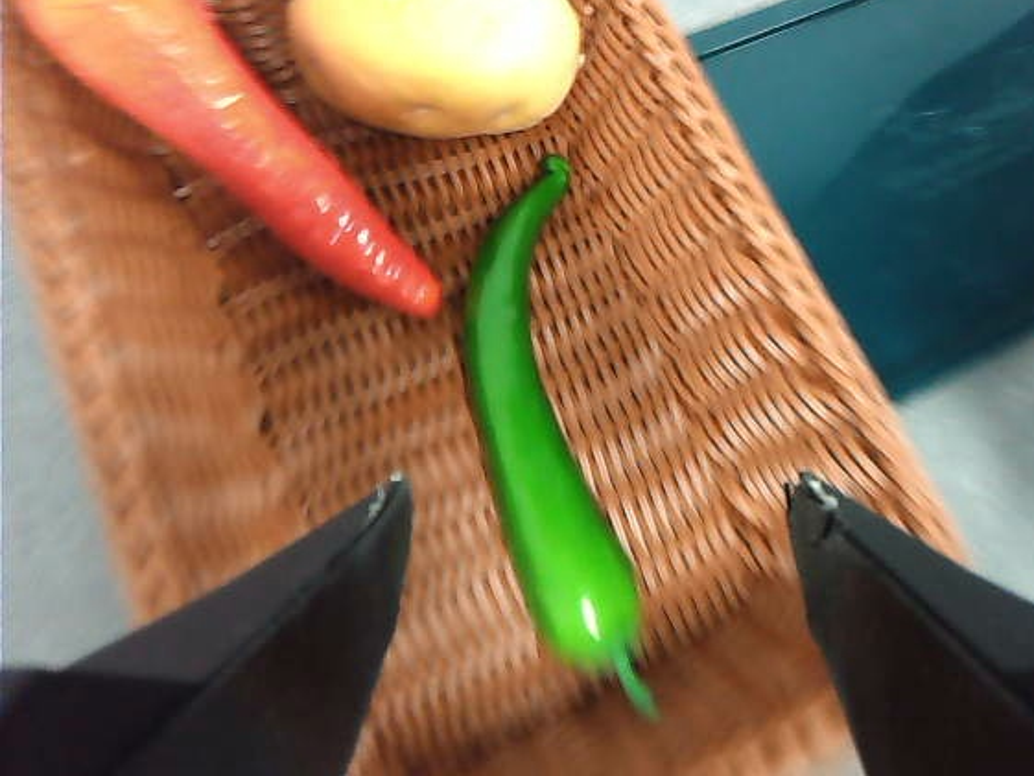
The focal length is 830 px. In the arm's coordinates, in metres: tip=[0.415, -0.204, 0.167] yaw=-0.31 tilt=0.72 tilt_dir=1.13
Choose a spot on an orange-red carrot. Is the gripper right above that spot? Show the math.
Orange-red carrot: at (223, 113)
Where the gripper would land: (564, 564)
Error right in the image ≈ -0.097 m
Error up in the image ≈ 0.119 m
Image right, in the arm's axes = (cos(yaw), sin(yaw)) = (cos(-0.31), sin(-0.31)) = (0.952, -0.305)
Image up, in the arm's axes = (-sin(yaw), cos(yaw)) = (0.305, 0.952)
Move = error right × image right + error up × image up = -0.097 × (0.952, -0.305) + 0.119 × (0.305, 0.952) = (-0.056, 0.143) m
Target = tip + move = (0.415, -0.204) + (-0.056, 0.143) = (0.359, -0.061) m
Distance to move = √((-0.056)² + 0.143²) = 0.154 m
Lined up (within 0.02 m)? 0.154 ≥ 0.02, so no
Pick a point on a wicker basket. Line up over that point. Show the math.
Wicker basket: at (738, 316)
Where the gripper would land: (564, 564)
Error right in the image ≈ 0.053 m
Error up in the image ≈ 0.074 m
Image right, in the arm's axes = (cos(yaw), sin(yaw)) = (cos(-0.31), sin(-0.31)) = (0.952, -0.305)
Image up, in the arm's axes = (-sin(yaw), cos(yaw)) = (0.305, 0.952)
Move = error right × image right + error up × image up = 0.053 × (0.952, -0.305) + 0.074 × (0.305, 0.952) = (0.073, 0.054) m
Target = tip + move = (0.415, -0.204) + (0.073, 0.054) = (0.488, -0.150) m
Distance to move = √(0.073² + 0.054²) = 0.091 m
Lined up to begin with (within 0.02 m)? 0.091 ≥ 0.02, so no
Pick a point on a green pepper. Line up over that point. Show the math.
Green pepper: at (537, 465)
Where the gripper would land: (564, 564)
Error right in the image ≈ -0.008 m
Error up in the image ≈ 0.027 m
Image right, in the arm's axes = (cos(yaw), sin(yaw)) = (cos(-0.31), sin(-0.31)) = (0.952, -0.305)
Image up, in the arm's axes = (-sin(yaw), cos(yaw)) = (0.305, 0.952)
Move = error right × image right + error up × image up = -0.008 × (0.952, -0.305) + 0.027 × (0.305, 0.952) = (0.001, 0.028) m
Target = tip + move = (0.415, -0.204) + (0.001, 0.028) = (0.416, -0.176) m
Distance to move = √(0.001² + 0.028²) = 0.028 m
Lined up to begin with (within 0.02 m)? 0.028 ≥ 0.02, so no
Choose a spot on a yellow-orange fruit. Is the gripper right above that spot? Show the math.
Yellow-orange fruit: at (437, 30)
Where the gripper would land: (564, 564)
Error right in the image ≈ -0.039 m
Error up in the image ≈ 0.149 m
Image right, in the arm's axes = (cos(yaw), sin(yaw)) = (cos(-0.31), sin(-0.31)) = (0.952, -0.305)
Image up, in the arm's axes = (-sin(yaw), cos(yaw)) = (0.305, 0.952)
Move = error right × image right + error up × image up = -0.039 × (0.952, -0.305) + 0.149 × (0.305, 0.952) = (0.008, 0.154) m
Target = tip + move = (0.415, -0.204) + (0.008, 0.154) = (0.423, -0.050) m
Distance to move = √(0.008² + 0.154²) = 0.154 m
Lined up (within 0.02 m)? 0.154 ≥ 0.02, so no
